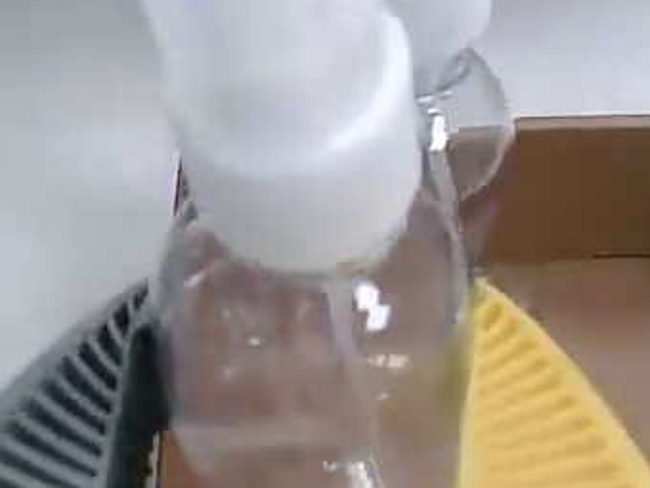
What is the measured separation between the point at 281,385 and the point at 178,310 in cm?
1.7

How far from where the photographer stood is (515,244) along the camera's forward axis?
297 mm

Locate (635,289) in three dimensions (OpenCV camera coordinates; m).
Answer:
(0.105, 0.015, 0.301)

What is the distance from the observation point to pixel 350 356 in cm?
10.5

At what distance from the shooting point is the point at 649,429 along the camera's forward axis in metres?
0.274

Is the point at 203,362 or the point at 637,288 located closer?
the point at 203,362

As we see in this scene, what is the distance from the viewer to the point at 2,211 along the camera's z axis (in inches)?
11.81

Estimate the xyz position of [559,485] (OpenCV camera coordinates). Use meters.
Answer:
(0.024, 0.024, 0.091)

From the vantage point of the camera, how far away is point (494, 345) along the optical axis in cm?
11.5

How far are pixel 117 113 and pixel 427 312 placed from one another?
0.251 m

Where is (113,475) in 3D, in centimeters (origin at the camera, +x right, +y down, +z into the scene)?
(-2.3, 2.5, 9.6)

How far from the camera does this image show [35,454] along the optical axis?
95 mm

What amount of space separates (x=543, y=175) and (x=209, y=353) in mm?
183

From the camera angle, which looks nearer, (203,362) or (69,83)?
(203,362)

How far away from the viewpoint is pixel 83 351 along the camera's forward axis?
11.4 cm

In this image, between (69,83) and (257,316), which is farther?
(69,83)

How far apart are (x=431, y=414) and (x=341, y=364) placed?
18mm

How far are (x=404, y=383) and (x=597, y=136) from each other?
170 mm

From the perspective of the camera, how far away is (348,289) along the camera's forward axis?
10.2cm

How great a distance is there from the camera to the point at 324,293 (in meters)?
0.101
